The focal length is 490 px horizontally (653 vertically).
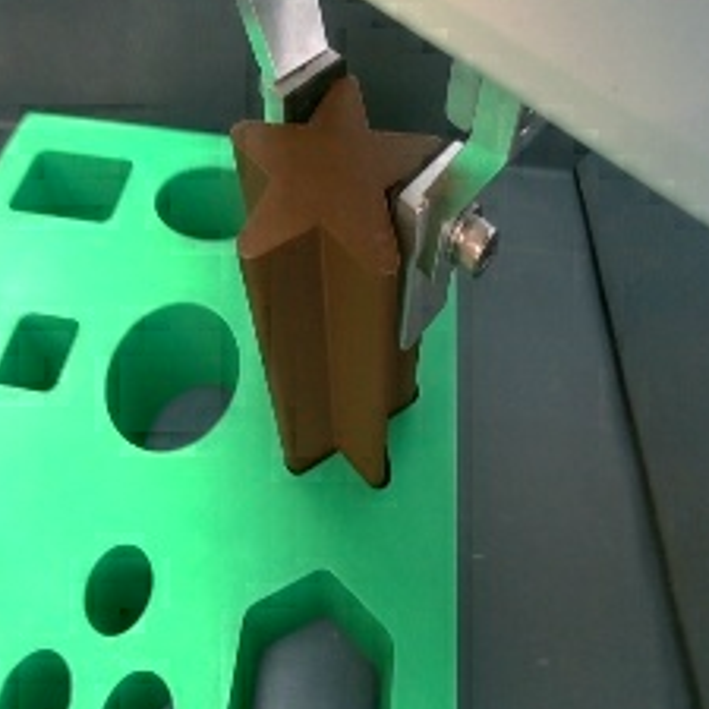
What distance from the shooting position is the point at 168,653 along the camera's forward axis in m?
0.148

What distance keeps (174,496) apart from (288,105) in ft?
0.346

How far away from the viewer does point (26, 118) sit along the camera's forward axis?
0.255 m

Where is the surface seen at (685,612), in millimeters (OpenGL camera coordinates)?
(134, -79, -203)

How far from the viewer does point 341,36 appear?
295mm

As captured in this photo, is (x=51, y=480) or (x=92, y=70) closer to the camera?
(x=51, y=480)

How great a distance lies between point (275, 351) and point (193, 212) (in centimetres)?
14.9

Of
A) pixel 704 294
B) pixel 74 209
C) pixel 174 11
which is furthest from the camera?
pixel 174 11

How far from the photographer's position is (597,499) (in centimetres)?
23.0

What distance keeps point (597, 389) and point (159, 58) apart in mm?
298

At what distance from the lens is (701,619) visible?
0.198 m

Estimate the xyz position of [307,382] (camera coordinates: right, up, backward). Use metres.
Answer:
(-0.014, -0.006, -0.149)

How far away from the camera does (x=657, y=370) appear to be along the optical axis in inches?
9.57

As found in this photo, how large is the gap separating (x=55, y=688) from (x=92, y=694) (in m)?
0.027

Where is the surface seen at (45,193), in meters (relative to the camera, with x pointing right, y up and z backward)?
(-0.164, 0.064, -0.253)

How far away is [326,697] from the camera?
0.185 m

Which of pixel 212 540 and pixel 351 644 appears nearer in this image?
pixel 212 540

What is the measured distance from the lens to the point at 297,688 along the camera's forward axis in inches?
7.31

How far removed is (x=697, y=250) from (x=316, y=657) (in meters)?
0.231

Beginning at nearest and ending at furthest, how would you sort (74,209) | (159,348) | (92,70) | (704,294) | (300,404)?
(300,404) → (159,348) → (704,294) → (74,209) → (92,70)

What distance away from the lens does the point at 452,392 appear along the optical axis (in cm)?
19.3

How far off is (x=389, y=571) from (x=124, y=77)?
291 mm

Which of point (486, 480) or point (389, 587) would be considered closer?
point (389, 587)
